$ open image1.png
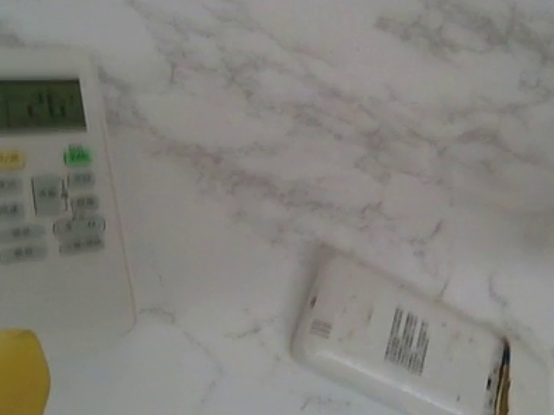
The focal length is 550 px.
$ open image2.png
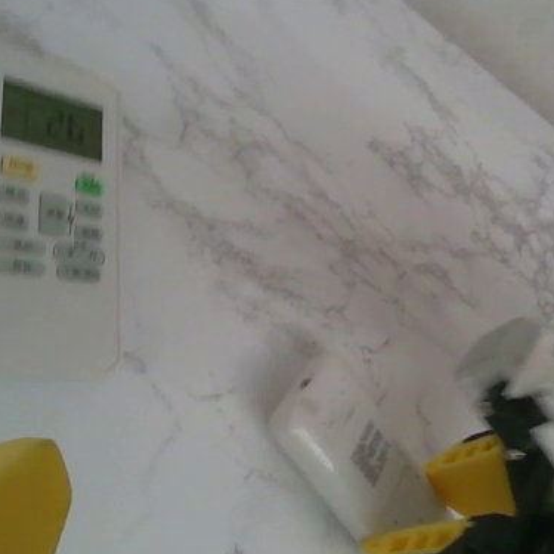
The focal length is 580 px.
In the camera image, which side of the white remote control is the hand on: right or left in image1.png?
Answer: Right.
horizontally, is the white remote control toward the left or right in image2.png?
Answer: Left.
